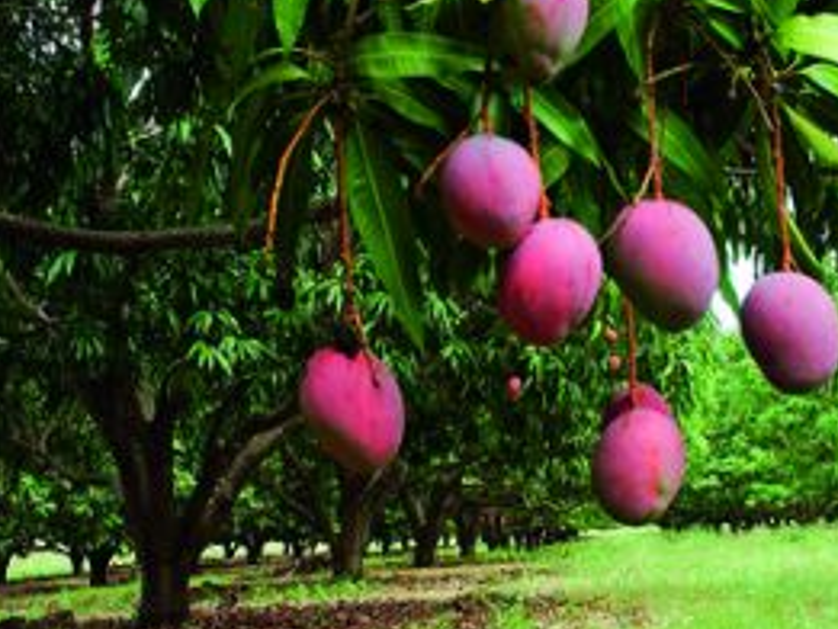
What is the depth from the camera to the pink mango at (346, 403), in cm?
103.3
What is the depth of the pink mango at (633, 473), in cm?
104.8
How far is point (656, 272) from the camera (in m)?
0.99
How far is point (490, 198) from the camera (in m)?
0.95
